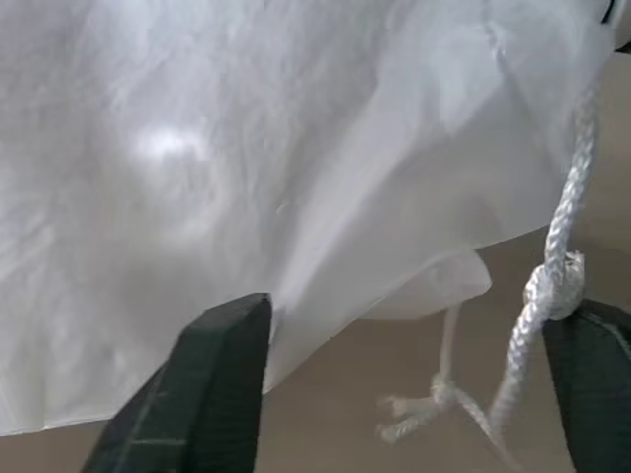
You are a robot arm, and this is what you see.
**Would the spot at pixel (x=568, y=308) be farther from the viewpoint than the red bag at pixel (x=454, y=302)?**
I don't see the red bag anywhere in the frame.

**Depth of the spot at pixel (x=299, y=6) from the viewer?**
It's roughly 11.2 centimeters from the lens.

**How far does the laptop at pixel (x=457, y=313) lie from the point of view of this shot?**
I'd need a view that shows the laptop, and this one doesn't.

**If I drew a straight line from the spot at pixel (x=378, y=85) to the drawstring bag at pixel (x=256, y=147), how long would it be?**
Just about 2.8 centimeters.

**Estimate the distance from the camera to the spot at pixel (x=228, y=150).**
11.3 centimeters, roughly.

